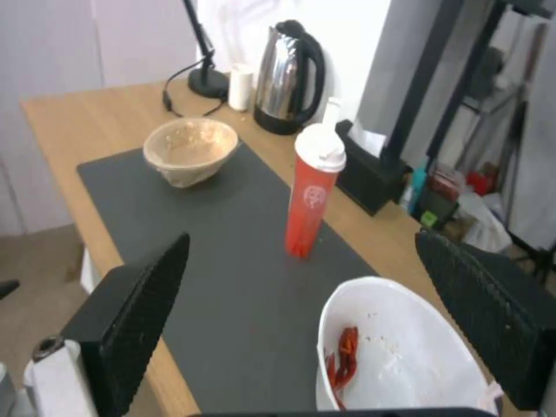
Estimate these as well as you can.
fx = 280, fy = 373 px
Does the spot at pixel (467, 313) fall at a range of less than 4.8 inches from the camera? Yes
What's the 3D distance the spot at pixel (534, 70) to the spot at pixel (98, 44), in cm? About 270.0 centimeters, straight-line.
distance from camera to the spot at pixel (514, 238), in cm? The depth is 240.1 centimeters.
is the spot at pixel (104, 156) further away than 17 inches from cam Yes
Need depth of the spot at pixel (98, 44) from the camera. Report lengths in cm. Somewhere near 108.4 centimeters.
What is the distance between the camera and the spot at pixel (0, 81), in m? Roughly 1.026 meters from the viewpoint.
